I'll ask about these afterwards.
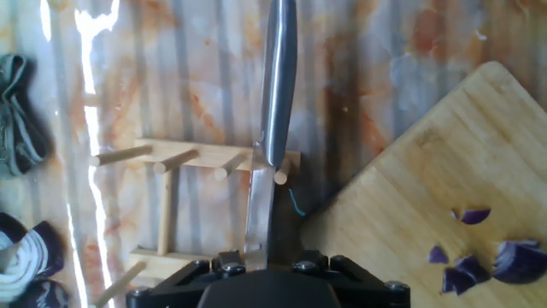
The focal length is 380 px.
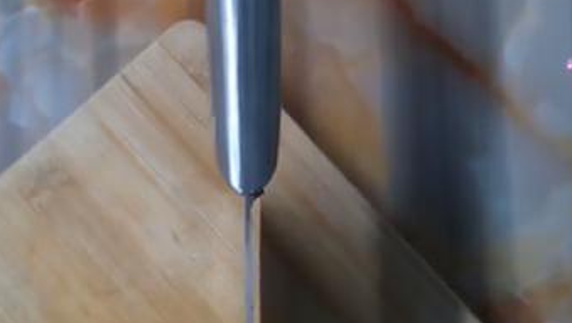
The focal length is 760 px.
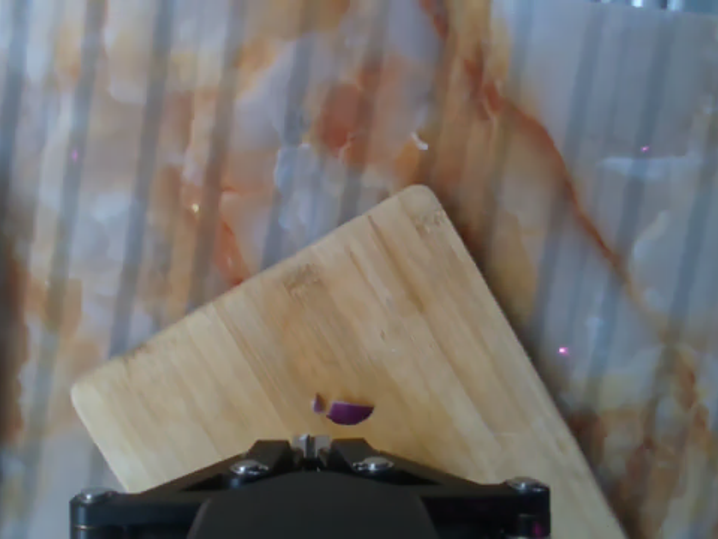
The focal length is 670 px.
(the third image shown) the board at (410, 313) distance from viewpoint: 0.382 m
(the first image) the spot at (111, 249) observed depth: 0.388 m
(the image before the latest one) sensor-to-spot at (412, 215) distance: 0.312 m
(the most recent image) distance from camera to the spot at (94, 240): 0.385 m
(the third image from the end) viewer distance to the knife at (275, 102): 0.272 m
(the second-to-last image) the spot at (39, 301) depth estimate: 0.287 m
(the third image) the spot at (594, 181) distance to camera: 0.399 m
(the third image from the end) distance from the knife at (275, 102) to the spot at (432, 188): 0.172 m
